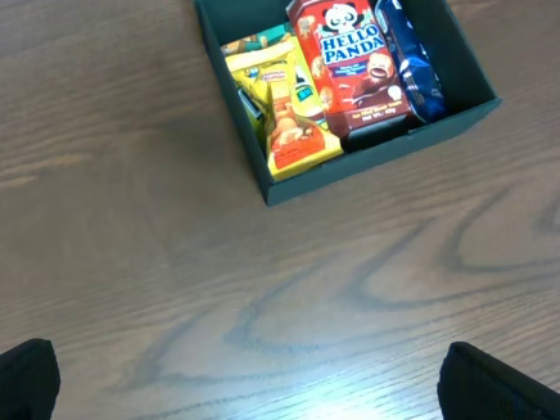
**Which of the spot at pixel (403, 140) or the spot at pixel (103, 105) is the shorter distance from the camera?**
The spot at pixel (403, 140).

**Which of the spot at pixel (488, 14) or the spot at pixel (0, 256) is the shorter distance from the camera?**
The spot at pixel (0, 256).

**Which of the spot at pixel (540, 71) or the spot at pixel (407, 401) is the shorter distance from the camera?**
The spot at pixel (407, 401).

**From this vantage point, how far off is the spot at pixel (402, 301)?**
392 mm.

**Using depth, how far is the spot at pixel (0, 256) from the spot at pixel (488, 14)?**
551 mm.

